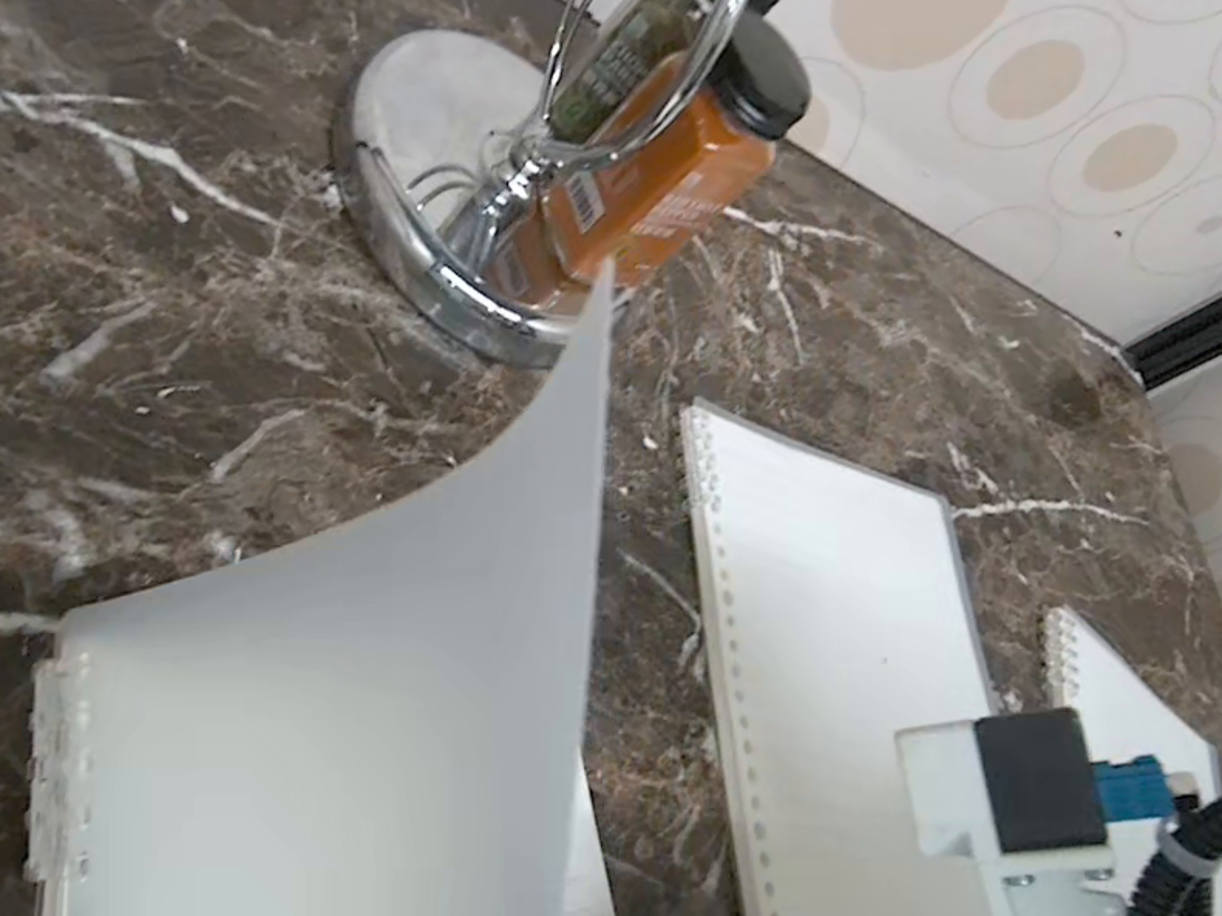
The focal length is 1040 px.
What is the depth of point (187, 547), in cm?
30.3
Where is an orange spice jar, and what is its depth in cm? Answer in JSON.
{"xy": [627, 212], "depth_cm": 39.0}
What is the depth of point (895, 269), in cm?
64.7
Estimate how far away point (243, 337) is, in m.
0.345
